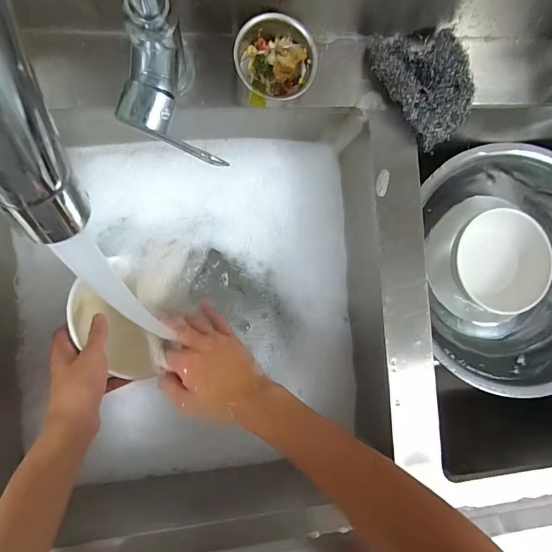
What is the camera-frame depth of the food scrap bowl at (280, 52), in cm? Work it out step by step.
Edges: (274, 12), (274, 103)
True size across the line of sight ≈ 8.5 cm
Apparent size = 103 - 12 = 91 px
Focal length ≈ 390 px
Depth = focal length * true size / apparent size = 390 * 8.5 / 91 = 36.4 cm
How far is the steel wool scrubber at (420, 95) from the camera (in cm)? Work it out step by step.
Edges: (373, 35), (443, 143)
True size across the line of sight ≈ 12.8 cm
Apparent size = sqrt((443 - 373)^2 + (143 - 35)^2) = 129 px
Depth = focal length * true size / apparent size = 390 * 12.8 / 129 = 38.7 cm
